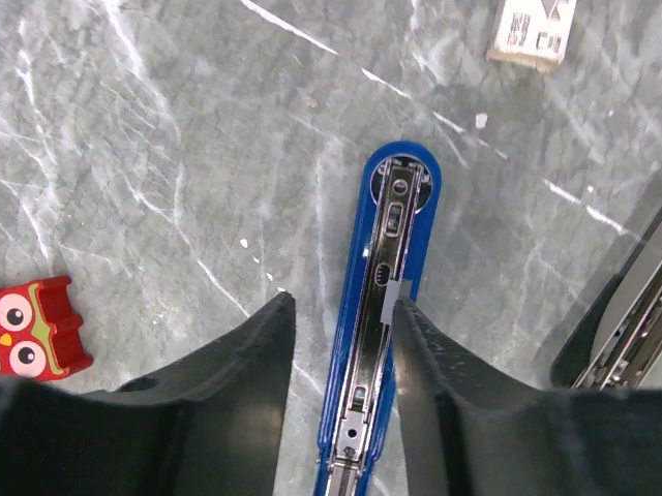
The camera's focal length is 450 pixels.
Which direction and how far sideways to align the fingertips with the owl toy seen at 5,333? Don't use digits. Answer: Left one hundred sixty-two millimetres.
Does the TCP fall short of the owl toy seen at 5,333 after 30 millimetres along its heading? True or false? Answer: False.
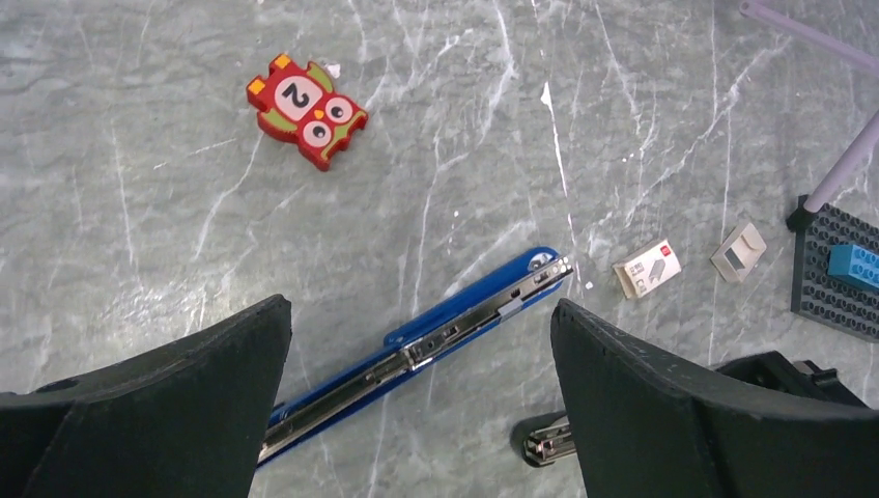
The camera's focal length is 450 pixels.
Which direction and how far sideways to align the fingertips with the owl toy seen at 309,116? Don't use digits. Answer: Left eighty millimetres.
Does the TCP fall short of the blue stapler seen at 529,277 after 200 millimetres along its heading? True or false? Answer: False.
